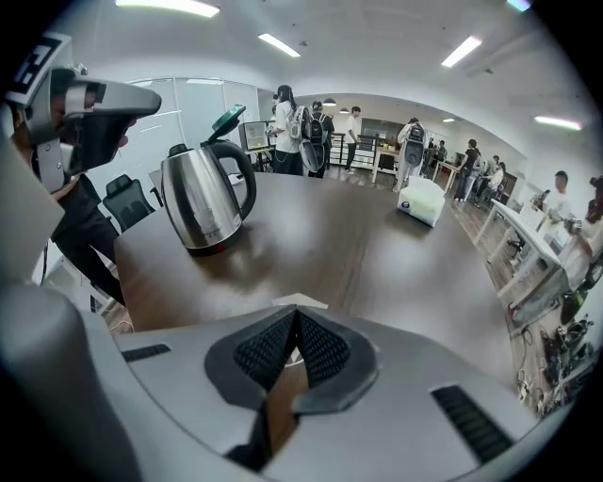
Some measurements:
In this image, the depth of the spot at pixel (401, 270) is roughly 10 in.
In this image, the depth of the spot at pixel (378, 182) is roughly 118 in.
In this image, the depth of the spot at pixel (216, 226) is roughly 10 in.
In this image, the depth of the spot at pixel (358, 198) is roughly 19 in.
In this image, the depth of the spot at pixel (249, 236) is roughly 13 in.
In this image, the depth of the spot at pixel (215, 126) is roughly 8 in.
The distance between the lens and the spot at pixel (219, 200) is 10 in.
